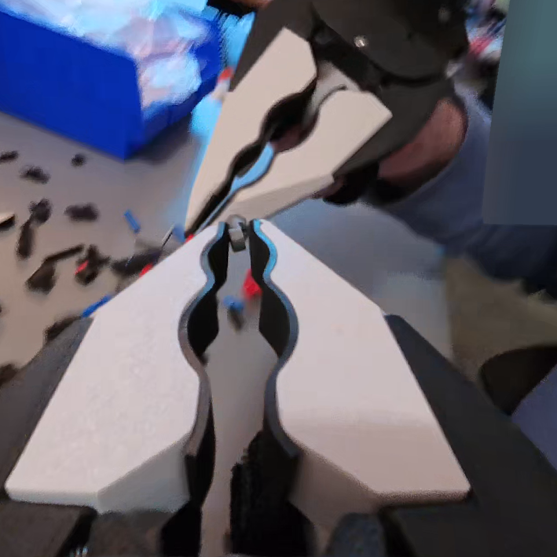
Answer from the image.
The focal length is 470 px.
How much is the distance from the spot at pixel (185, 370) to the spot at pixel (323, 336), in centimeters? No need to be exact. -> 3 centimeters
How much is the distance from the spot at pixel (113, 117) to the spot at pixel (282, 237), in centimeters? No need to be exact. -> 35 centimeters
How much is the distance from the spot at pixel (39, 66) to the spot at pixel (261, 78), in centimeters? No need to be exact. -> 29 centimeters
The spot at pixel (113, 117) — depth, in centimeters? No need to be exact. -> 41 centimeters
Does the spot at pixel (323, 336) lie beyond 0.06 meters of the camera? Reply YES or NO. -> YES
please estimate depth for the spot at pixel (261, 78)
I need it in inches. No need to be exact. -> 8 inches
